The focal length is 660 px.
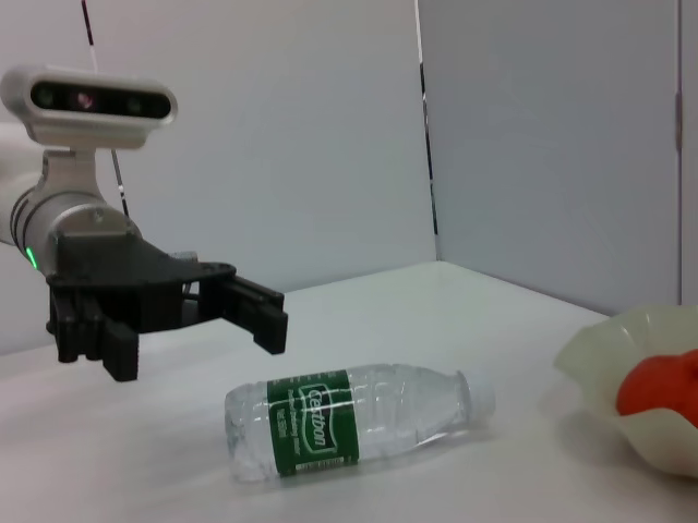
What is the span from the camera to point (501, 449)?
17.26 inches

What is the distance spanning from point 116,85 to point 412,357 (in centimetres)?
36.1

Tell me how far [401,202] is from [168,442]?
1.684 ft

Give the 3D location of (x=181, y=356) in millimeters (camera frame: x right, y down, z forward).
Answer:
(-181, 97, 685)

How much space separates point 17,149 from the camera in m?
0.430

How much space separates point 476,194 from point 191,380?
41.9cm

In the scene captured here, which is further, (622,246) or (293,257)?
(293,257)

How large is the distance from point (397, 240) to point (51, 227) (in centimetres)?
62.6

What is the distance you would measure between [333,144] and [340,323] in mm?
262

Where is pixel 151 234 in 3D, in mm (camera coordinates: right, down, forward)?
(-254, -35, 822)

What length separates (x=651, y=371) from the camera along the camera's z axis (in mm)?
388

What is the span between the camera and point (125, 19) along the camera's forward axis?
762 millimetres

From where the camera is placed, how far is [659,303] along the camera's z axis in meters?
0.598

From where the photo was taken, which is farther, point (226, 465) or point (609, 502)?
point (226, 465)

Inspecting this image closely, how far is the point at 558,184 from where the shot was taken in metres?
0.682

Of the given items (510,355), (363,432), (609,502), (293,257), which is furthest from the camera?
(293,257)

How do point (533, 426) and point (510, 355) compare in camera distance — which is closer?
point (533, 426)

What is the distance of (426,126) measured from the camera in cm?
90.2

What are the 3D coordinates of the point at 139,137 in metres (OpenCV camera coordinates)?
(-0.124, -0.072, 0.380)

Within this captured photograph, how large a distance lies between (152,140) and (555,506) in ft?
2.050

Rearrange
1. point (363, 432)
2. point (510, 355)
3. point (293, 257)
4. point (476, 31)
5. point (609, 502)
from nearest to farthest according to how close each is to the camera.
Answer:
point (609, 502) < point (363, 432) < point (510, 355) < point (476, 31) < point (293, 257)

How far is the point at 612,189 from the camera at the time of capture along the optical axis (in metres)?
0.619

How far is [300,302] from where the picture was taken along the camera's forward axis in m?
0.830
